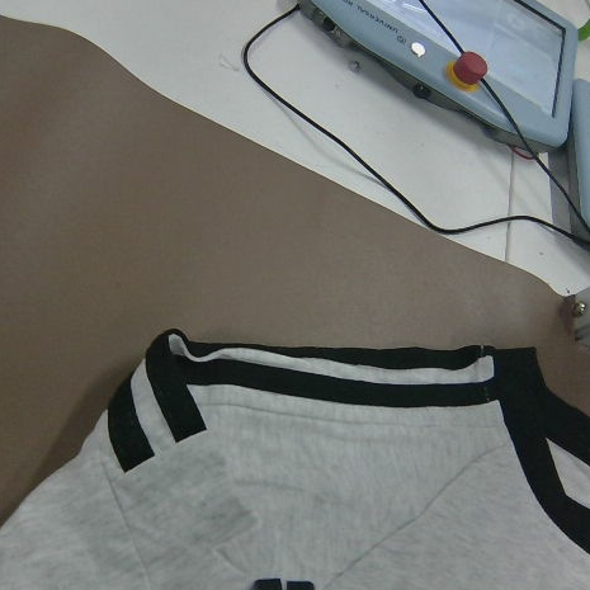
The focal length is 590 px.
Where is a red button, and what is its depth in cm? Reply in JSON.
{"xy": [472, 66], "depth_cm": 53.4}
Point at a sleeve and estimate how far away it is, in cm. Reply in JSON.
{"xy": [66, 544], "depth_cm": 19.8}
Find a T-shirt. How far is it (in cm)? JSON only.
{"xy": [357, 472], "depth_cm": 26.0}
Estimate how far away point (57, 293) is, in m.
0.251
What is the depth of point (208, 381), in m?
0.252
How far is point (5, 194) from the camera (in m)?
0.262
